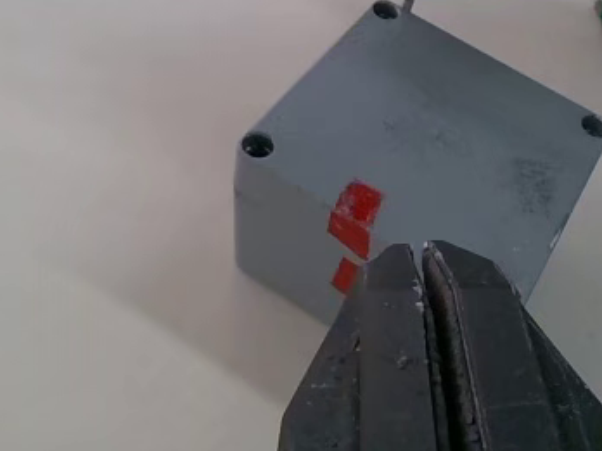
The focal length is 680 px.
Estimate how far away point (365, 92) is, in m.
0.179
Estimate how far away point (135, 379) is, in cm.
18.4
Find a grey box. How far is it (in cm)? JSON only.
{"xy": [478, 159], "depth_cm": 17.4}
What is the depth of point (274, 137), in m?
0.166
